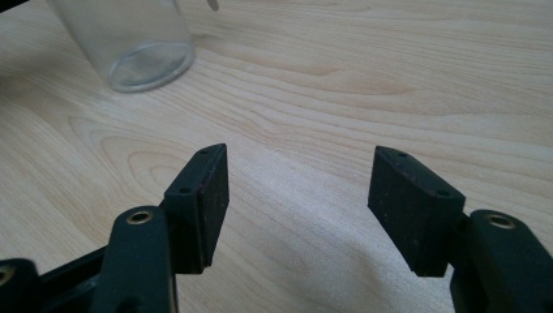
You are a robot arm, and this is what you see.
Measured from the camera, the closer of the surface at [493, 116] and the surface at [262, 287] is the surface at [262, 287].
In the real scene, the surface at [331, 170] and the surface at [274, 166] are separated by 30mm, point to point.
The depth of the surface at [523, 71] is 173mm.
